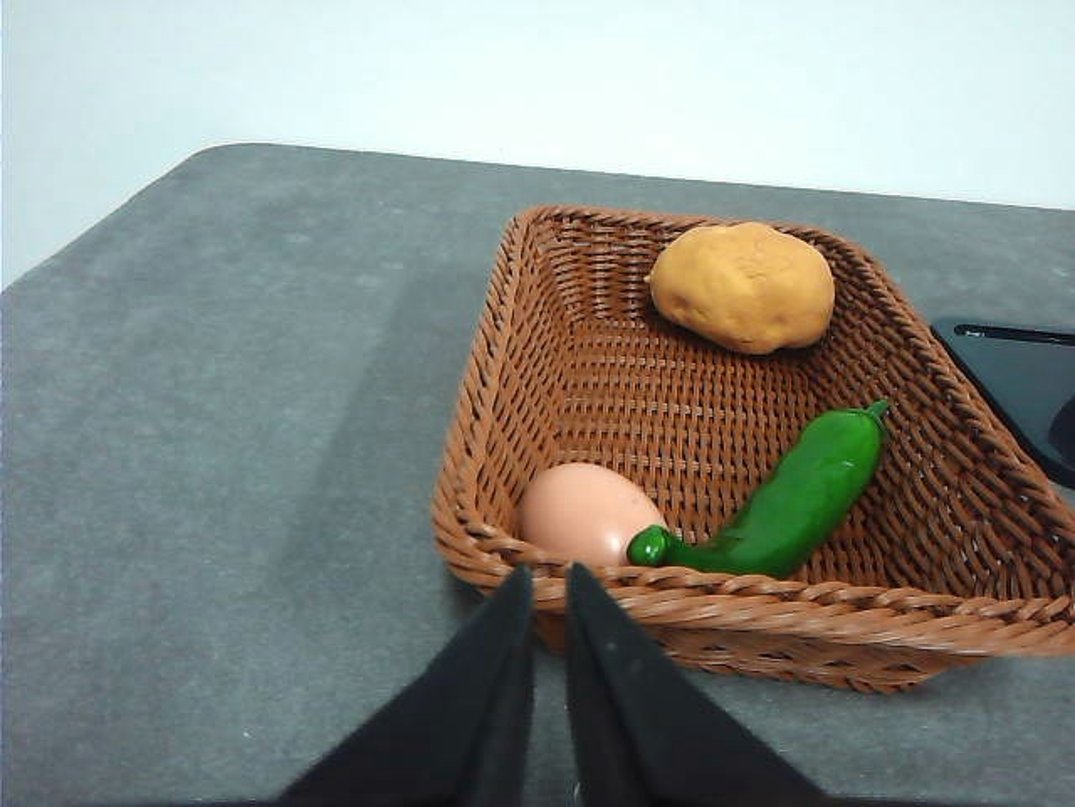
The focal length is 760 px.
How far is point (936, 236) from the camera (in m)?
0.642
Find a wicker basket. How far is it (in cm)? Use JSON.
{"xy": [506, 387], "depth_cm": 28.9}
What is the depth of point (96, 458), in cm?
31.5
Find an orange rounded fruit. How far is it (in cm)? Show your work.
Pixel: (743, 286)
Edge pixels: (665, 247), (828, 326)
Span in pixels = sqrt((828 - 665)^2 + (326 - 247)^2) = 181 px
Actual span: about 9.2 cm
Distance = focal length * actual span / span in pixels = 760 * 9.2 / 181 = 38.6 cm
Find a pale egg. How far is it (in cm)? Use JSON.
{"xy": [588, 510], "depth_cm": 24.1}
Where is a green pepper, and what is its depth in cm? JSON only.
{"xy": [790, 495], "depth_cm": 27.5}
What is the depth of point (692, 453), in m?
0.336
